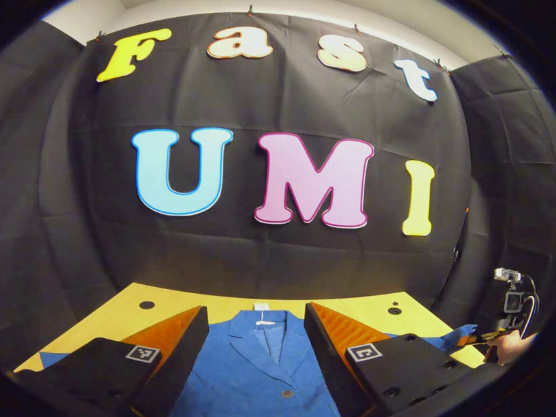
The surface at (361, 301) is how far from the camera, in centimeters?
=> Estimated at 70.1 centimeters.
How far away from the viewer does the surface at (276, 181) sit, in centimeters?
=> It's roughly 66.2 centimeters from the lens.
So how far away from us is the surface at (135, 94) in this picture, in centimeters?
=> The camera is 57.4 centimeters from the surface at (135, 94).
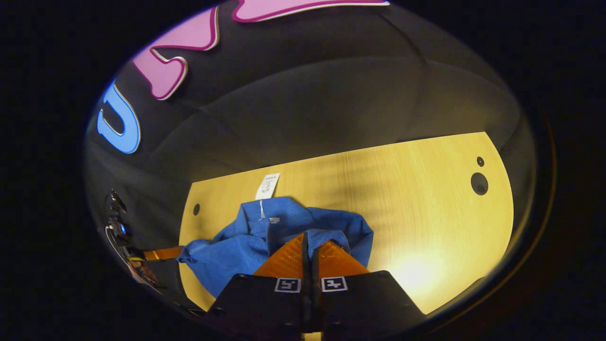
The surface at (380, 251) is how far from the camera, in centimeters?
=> Estimated at 19.8 centimeters.
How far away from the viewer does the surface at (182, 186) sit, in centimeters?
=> It's roughly 49.4 centimeters from the lens.
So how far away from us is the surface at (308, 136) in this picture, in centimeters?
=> The camera is 27.2 centimeters from the surface at (308, 136).
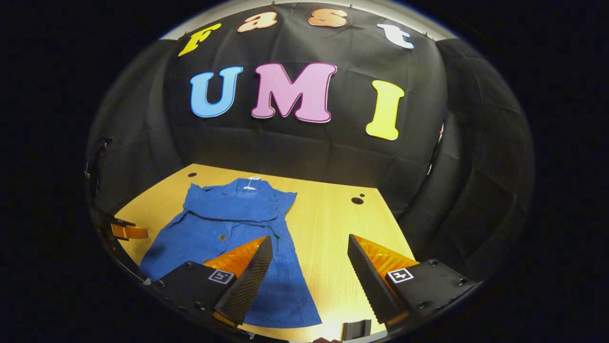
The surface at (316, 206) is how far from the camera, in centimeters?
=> Estimated at 55.6 centimeters.
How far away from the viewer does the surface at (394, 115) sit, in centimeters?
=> It's roughly 54.6 centimeters from the lens.
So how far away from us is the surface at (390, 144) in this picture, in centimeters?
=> The camera is 61.2 centimeters from the surface at (390, 144).
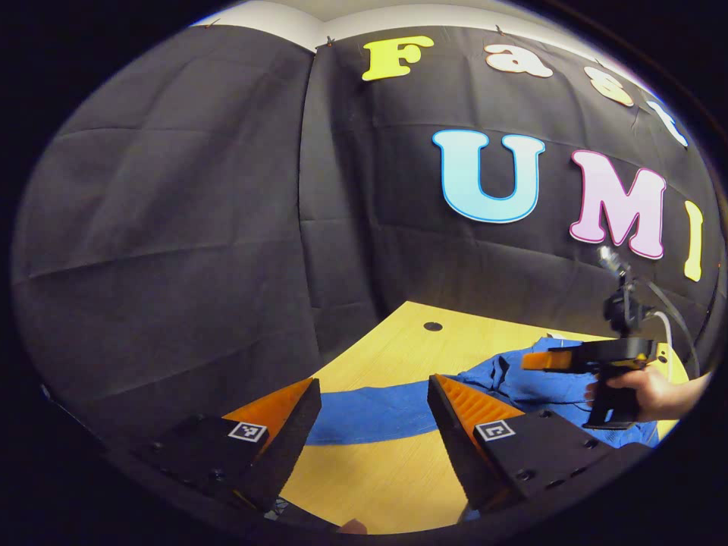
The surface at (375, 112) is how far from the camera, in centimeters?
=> Estimated at 67.9 centimeters.
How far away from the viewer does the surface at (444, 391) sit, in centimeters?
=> It's roughly 11.6 centimeters from the lens.
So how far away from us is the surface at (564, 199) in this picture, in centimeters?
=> The camera is 48.6 centimeters from the surface at (564, 199).
